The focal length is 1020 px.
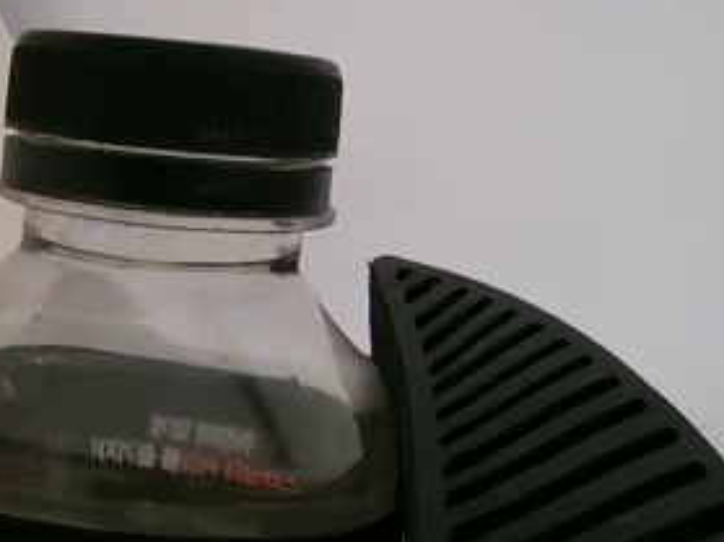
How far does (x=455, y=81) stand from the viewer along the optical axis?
0.692 m

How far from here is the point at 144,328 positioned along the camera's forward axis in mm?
100

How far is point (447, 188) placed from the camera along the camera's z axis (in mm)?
793

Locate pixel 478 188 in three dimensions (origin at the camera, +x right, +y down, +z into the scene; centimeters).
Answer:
(8.5, -6.3, 79.0)

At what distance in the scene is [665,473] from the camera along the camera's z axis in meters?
0.091

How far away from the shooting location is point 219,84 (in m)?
0.100

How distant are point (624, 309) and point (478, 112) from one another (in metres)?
0.283

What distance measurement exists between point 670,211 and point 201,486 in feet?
2.471

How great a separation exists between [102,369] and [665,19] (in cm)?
59.8

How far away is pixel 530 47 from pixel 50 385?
598 millimetres

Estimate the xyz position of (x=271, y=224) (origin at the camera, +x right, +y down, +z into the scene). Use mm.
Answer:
(-10, -5, 105)

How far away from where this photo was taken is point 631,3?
2.044 ft

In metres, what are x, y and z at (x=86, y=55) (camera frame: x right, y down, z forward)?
(-0.027, -0.022, 0.098)

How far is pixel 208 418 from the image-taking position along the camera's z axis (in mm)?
94

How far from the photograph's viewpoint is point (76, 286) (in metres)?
0.102

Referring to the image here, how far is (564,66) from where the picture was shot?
2.201 ft
